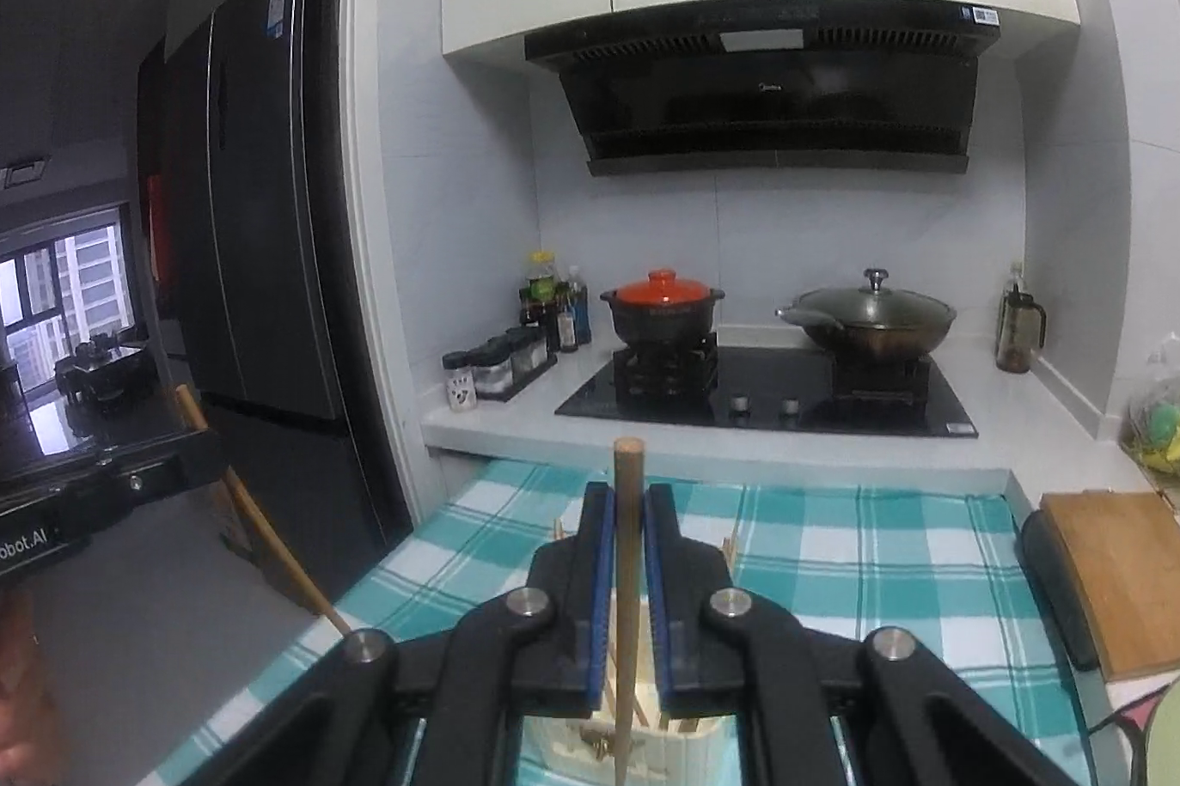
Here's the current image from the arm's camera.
Question: distance from camera to the red-lidded pot?
(1) 202.4 centimeters
(2) 46.6 centimeters
(3) 97.1 centimeters
(4) 22.3 centimeters
Answer: (3)

Question: Determine the physical width of the red-lidded pot.
(1) 20.1 centimeters
(2) 9.5 centimeters
Answer: (1)

